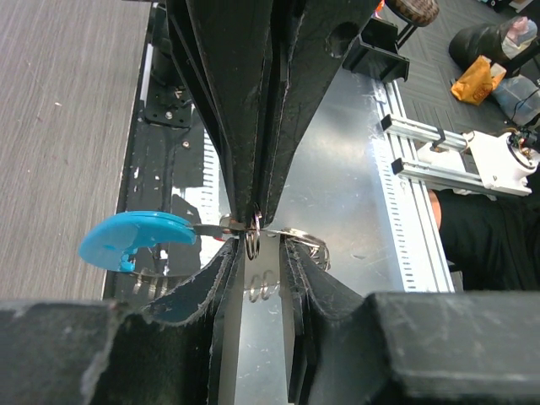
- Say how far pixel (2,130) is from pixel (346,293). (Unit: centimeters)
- 50.6 cm
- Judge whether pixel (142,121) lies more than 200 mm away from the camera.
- Yes
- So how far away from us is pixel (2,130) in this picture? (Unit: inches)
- 16.4 in
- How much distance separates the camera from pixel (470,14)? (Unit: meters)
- 3.554 m
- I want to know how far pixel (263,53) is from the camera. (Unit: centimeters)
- 8.3 cm
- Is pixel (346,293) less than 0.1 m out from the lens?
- Yes
